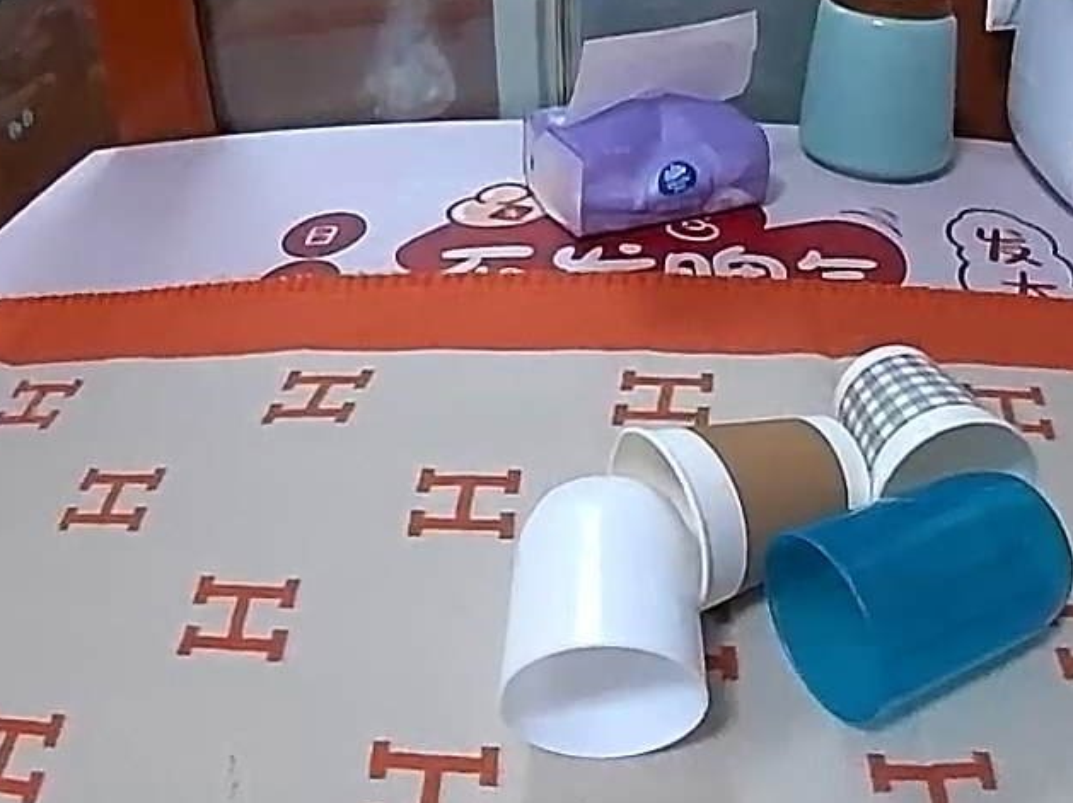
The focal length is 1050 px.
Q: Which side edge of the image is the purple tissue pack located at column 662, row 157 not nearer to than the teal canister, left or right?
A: right
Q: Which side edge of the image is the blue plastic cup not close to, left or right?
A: left
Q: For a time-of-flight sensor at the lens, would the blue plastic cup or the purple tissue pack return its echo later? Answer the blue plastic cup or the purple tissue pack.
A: the purple tissue pack
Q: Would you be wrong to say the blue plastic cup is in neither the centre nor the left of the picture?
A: no
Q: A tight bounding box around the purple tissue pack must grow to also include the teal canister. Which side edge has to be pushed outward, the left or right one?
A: right
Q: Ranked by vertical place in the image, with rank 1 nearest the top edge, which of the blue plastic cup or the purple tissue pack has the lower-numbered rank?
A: the purple tissue pack
